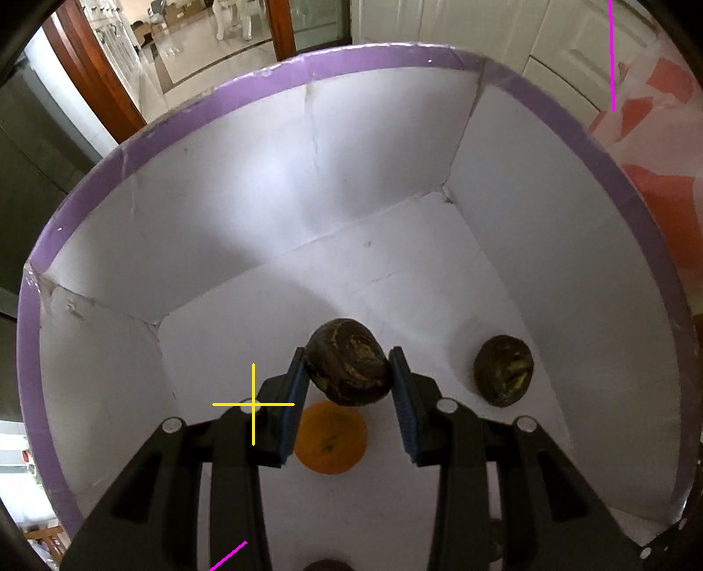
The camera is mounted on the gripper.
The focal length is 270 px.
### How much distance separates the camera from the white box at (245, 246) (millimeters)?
152 millimetres

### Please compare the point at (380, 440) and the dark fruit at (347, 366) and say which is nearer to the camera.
the dark fruit at (347, 366)

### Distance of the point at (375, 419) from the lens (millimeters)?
144 millimetres

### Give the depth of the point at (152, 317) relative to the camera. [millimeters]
151 millimetres

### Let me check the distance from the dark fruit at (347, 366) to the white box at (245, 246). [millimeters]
99 millimetres

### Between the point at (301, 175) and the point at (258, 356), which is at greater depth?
the point at (258, 356)

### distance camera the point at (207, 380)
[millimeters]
149 millimetres

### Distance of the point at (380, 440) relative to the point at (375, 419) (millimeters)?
13 millimetres

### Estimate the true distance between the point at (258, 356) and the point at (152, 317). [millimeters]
85 millimetres

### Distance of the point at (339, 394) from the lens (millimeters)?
96 millimetres

